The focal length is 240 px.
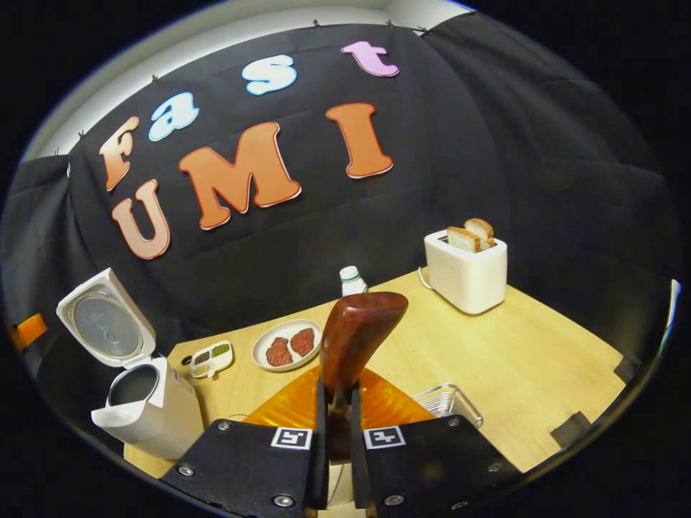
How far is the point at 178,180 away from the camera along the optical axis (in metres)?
0.576

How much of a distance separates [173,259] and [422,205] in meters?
0.901

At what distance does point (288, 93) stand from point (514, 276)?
47.75 inches

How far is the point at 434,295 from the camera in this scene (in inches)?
23.52

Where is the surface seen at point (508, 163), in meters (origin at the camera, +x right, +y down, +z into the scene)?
(0.639, -0.423, 0.654)

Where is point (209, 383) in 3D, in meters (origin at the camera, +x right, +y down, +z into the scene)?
(-0.371, 0.392, 0.465)

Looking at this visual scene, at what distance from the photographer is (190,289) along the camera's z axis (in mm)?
695

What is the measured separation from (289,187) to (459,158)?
2.039ft

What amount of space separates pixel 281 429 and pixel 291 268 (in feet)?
2.295

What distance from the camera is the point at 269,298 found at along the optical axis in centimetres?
76.3

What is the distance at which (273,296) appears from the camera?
76.5cm

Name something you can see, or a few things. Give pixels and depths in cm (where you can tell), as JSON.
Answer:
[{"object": "dark wooden spoon", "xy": [361, 334], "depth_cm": 8.3}, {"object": "wooden table", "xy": [520, 344], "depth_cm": 32.0}, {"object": "small divided dish", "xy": [210, 358], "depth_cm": 56.1}, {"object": "cooker", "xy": [149, 406]}, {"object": "wire chopstick holder", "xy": [448, 401]}, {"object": "white toaster", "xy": [467, 267], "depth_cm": 41.9}]

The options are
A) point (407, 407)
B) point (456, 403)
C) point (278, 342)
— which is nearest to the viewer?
point (407, 407)

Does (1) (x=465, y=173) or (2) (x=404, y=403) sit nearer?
(2) (x=404, y=403)

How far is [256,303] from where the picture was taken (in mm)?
761

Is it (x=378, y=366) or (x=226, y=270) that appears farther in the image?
(x=226, y=270)

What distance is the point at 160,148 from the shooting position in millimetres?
518

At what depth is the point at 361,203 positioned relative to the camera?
2.339ft
